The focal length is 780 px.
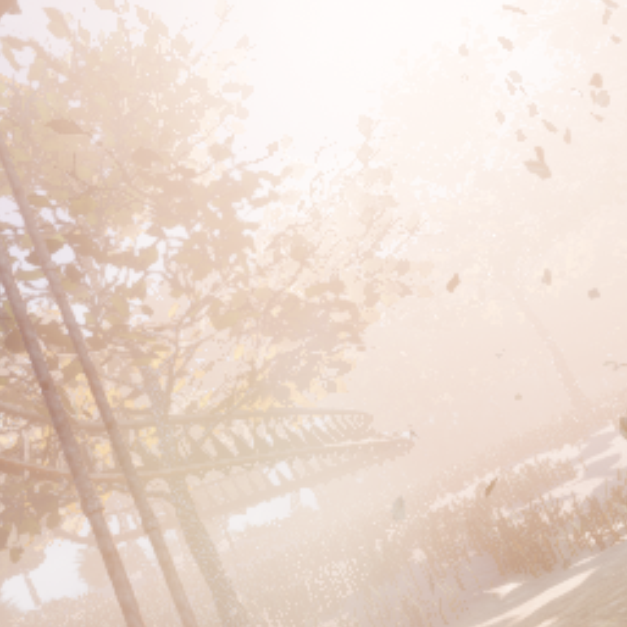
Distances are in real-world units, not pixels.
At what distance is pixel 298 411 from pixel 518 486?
11.2 metres

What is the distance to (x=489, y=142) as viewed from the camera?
2133 inches

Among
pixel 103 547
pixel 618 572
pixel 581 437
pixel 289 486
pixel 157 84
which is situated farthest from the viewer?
pixel 581 437

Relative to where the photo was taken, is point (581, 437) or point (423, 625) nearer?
point (423, 625)

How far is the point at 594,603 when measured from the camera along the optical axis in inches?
523

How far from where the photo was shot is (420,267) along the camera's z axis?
22929mm

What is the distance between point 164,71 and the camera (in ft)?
73.2

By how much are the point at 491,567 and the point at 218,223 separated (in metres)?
13.7

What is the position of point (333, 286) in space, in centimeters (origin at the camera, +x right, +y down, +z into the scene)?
(49, -72, 1969)

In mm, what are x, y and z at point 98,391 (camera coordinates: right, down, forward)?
(-2883, 1021, 10550)

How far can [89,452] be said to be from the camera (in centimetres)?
2078

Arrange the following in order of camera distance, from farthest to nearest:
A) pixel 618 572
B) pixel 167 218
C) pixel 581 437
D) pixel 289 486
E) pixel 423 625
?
pixel 581 437 → pixel 289 486 → pixel 423 625 → pixel 167 218 → pixel 618 572

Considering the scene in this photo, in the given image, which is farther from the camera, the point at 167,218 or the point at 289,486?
the point at 289,486

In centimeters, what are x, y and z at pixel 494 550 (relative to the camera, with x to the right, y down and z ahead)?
(551, 717, 2420)

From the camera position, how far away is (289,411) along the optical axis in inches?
1068

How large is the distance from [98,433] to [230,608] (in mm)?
5588

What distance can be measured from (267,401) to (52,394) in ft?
57.0

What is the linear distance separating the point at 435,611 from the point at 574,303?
58013 mm

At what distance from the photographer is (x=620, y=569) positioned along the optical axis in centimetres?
1560

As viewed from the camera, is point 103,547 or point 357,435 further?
point 357,435

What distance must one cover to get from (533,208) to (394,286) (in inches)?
1079

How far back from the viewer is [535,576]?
21507mm

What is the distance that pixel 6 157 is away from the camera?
12.0 meters
